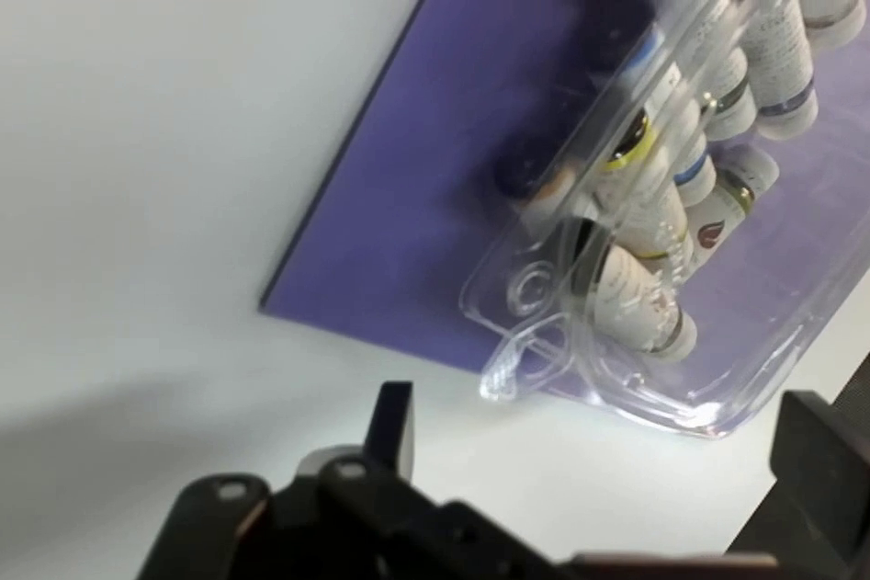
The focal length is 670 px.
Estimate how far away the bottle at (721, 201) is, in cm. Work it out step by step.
Physical span ~ 4.1 cm
Edges: (694, 234), (763, 151)
Span in pixels = sqrt((763 - 694)**2 + (234 - 151)**2) = 108 px
Depth = focal length * physical span / span in pixels = 670 * 4.1 / 108 = 25.4 cm
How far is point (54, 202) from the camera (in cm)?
15.3
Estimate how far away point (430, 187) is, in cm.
20.4
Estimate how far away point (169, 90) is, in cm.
15.3
